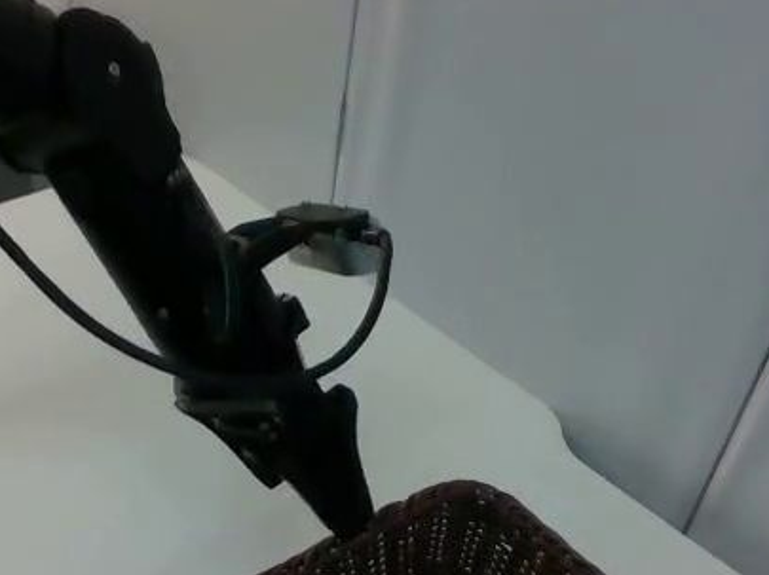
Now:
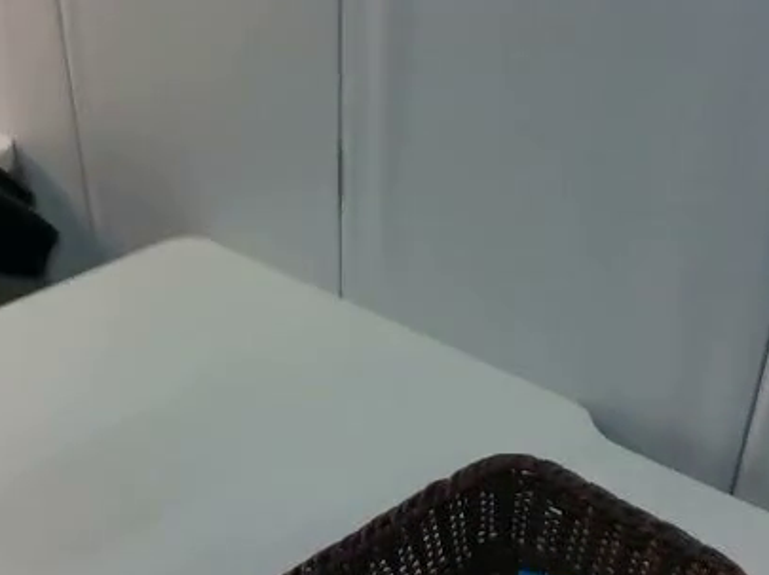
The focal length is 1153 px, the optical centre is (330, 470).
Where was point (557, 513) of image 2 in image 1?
[507, 549]
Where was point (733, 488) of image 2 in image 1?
[689, 525]
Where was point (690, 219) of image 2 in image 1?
[693, 255]
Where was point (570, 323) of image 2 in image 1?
[555, 330]
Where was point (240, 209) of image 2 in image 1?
[232, 137]
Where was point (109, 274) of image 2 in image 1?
hidden
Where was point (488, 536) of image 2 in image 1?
[435, 560]
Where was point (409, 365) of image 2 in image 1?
[385, 340]
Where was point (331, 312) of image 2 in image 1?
hidden
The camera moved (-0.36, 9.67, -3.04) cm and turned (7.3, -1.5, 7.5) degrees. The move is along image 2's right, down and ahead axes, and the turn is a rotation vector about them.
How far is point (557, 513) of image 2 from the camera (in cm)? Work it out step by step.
Same point in image 1: (507, 549)
Lens distortion: small
Corrected for the turn = (507, 549) rotated by (-7.3, 1.5, -7.5) degrees = (560, 672)
Shift in y = 672 - 513 = 159 px
Pixels from centre = 672 - 470 = 202 px
Depth = (focal length * move down - pixels from centre * move ahead) / shift = (1153 * 9.67 - 202 * (-3.04)) / 159 = (11149.51 - (-614.08)) / 159 = 11763.59 / 159 = 74.0 cm
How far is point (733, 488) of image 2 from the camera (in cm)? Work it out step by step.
Same point in image 1: (689, 525)
Lens distortion: small
Corrected for the turn = (689, 525) rotated by (-7.3, 1.5, -7.5) degrees = (741, 624)
Shift in y = 624 - 488 = 136 px
Pixels from centre = 624 - 470 = 154 px
Depth = (focal length * move down - pixels from centre * move ahead) / shift = (1153 * 9.67 - 154 * (-3.04)) / 136 = (11149.51 - (-468.16)) / 136 = 11617.67 / 136 = 85.4 cm
